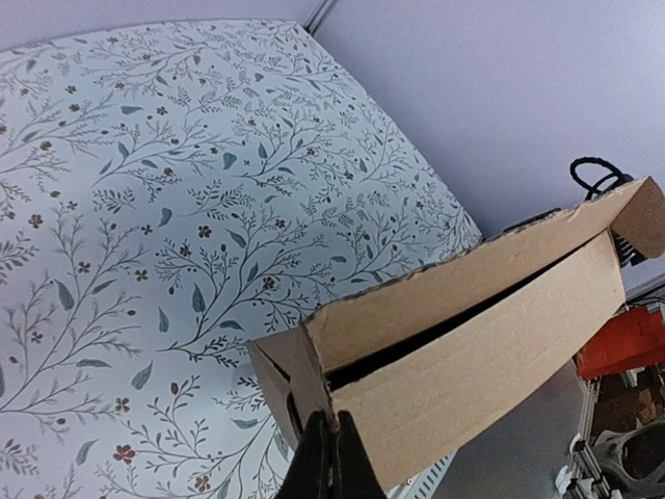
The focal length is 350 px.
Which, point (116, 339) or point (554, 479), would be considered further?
point (554, 479)

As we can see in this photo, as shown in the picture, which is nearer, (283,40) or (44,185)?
(44,185)

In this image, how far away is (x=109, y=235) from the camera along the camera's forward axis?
33.0cm

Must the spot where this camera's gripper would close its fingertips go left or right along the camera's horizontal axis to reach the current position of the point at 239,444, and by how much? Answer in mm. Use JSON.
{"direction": "left", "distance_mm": 88}

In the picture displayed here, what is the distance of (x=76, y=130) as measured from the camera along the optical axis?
0.354 m

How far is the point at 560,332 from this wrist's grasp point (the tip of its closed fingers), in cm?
15.7

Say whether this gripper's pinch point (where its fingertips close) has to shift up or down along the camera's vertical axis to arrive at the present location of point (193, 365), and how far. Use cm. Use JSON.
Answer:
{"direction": "down", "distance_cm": 6.7}

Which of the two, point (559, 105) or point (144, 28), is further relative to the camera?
point (559, 105)

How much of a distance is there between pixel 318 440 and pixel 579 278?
0.201m

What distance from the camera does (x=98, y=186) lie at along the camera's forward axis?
344 millimetres

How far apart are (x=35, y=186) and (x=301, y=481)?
1.361 ft

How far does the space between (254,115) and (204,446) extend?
468 millimetres

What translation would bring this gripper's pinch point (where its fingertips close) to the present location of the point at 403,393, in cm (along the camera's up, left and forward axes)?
(-0.9, -3.0, 4.3)

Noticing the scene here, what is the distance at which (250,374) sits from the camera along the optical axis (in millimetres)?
346

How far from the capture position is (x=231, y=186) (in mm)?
446

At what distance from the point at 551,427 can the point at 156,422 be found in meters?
0.735

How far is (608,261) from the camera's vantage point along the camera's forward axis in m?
0.210

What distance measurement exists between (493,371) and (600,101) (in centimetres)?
68.0

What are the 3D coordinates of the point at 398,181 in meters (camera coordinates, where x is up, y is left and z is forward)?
(0.119, -0.132, 0.660)

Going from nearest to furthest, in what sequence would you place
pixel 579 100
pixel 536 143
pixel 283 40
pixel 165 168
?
pixel 165 168 → pixel 579 100 → pixel 536 143 → pixel 283 40

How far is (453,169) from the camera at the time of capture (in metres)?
0.786

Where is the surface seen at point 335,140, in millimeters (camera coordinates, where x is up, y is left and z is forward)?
(184, -11, 614)

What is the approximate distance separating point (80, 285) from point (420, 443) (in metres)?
0.328

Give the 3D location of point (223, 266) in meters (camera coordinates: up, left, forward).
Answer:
(-0.026, 0.119, 0.390)

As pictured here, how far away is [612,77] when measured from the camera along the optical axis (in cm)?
48.4

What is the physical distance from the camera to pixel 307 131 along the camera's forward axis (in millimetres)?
584

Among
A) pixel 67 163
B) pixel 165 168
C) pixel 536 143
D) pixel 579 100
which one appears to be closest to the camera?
pixel 67 163
